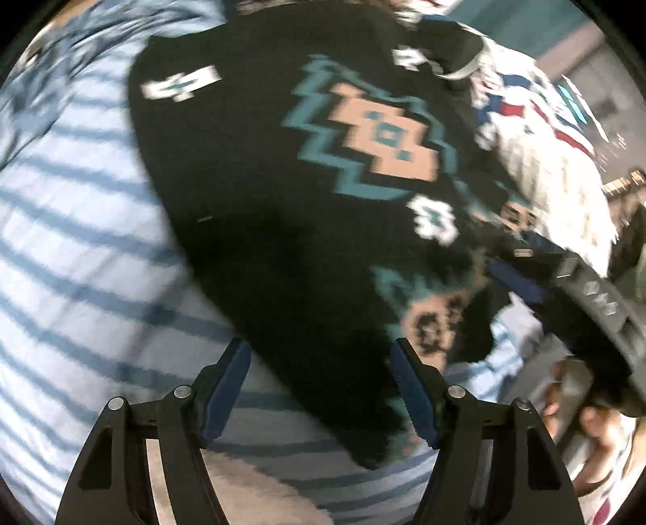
**If I'm looking through this camera, how far away is the black patterned sweater located at (323, 170)? Answer in cm. Round it. Number only.**
20

**Looking at this photo, would you say pixel (213, 72) is nearer to the camera than pixel (262, 424)? (yes/no)**
No

**How far does pixel (315, 383) lie from the point of view of this shot? Answer in cm. Round it. Number only.**
16

**Pixel (372, 181) and pixel (320, 433): which is further from the camera?**
pixel (372, 181)

